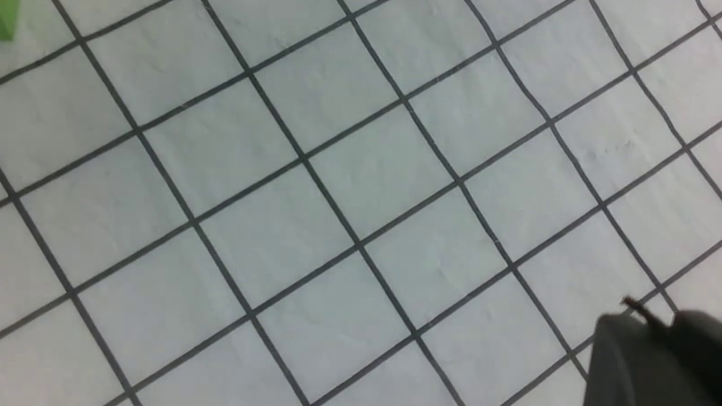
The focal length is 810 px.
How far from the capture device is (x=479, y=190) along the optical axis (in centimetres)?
33.1

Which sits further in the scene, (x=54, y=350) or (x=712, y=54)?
(x=712, y=54)

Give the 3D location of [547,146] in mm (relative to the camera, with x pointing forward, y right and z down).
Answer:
(342, 78, -24)

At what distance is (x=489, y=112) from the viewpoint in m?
0.34

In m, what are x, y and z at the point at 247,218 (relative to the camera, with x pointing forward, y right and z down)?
(0.307, -0.043, 0.006)

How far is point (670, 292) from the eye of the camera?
0.34 metres

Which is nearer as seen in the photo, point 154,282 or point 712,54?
point 154,282

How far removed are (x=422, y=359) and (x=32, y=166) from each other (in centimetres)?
16.2

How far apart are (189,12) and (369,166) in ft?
0.31

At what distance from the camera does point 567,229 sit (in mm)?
337

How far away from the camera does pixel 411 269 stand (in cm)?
31.8

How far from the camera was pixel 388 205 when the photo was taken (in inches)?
12.63

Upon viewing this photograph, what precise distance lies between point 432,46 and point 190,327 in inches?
5.95

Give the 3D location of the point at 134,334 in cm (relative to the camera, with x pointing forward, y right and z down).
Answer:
(29.0, -8.1, 4.7)

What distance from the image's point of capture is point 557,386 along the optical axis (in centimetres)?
32.2

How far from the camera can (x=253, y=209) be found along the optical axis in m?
0.31

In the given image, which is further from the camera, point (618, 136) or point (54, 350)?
point (618, 136)

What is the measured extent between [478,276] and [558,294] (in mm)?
35

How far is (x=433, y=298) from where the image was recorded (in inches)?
12.51

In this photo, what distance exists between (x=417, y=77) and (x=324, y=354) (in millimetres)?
119

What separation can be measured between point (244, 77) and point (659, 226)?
0.18 metres
